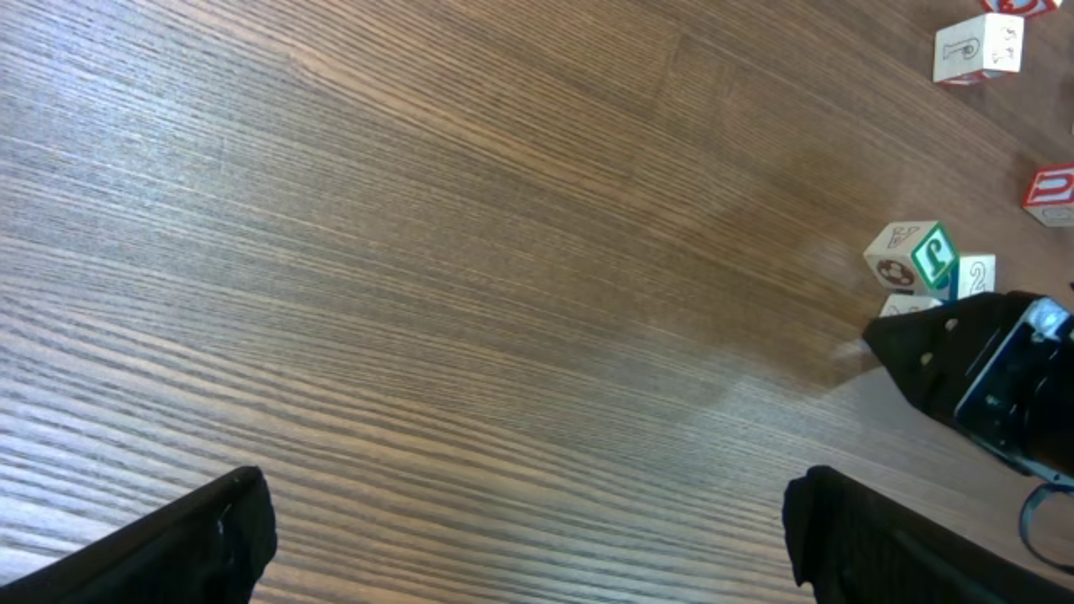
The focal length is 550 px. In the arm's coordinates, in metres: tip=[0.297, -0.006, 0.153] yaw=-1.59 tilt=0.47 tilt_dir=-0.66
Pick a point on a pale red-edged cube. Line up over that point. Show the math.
Pale red-edged cube: pixel (1049, 195)
Spot straight below the gripper: (430, 345)
Offset right in the image ≈ 0.402 m
Offset up in the image ≈ 0.088 m
Image right, in the arm's axes = (cos(yaw), sin(yaw)) = (cos(-1.59), sin(-1.59)) = (-0.019, -1.000)
Image up, in the arm's axes = (-sin(yaw), cos(yaw)) = (1.000, -0.019)
Move = offset right * image right + offset up * image up = 0.402 * (-0.019, -1.000) + 0.088 * (1.000, -0.019) = (0.080, -0.404) m
Target = tip + move = (0.297, -0.006) + (0.080, -0.404) = (0.377, -0.410) m
Distance to move = sqrt(0.080^2 + (-0.404)^2) = 0.412 m
Lined up before moving (within 0.02 m)? 0.412 >= 0.02, so no
